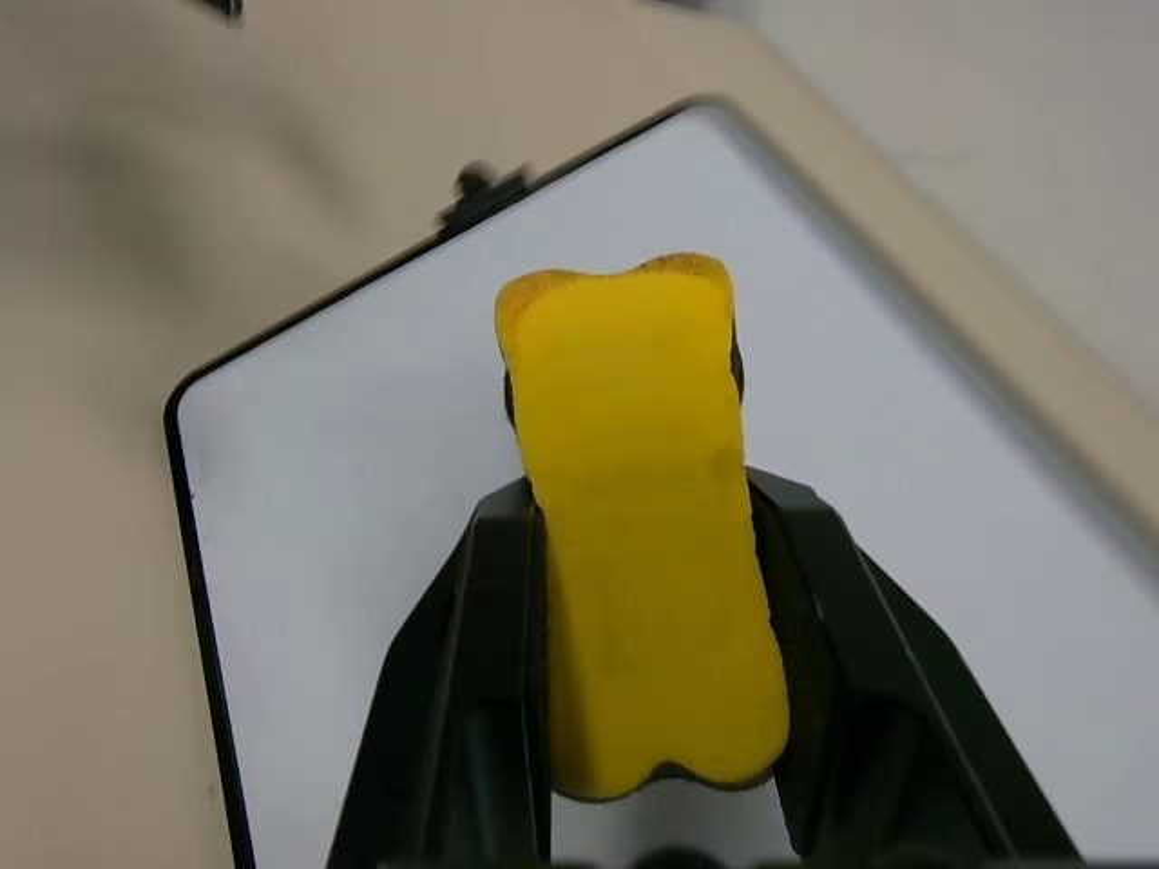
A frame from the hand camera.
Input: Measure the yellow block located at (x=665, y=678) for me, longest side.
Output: 0.058 metres
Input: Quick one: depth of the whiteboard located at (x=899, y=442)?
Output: 0.163 metres
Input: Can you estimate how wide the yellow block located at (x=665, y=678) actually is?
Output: 0.023 metres
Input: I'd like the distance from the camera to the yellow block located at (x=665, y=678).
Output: 0.074 metres
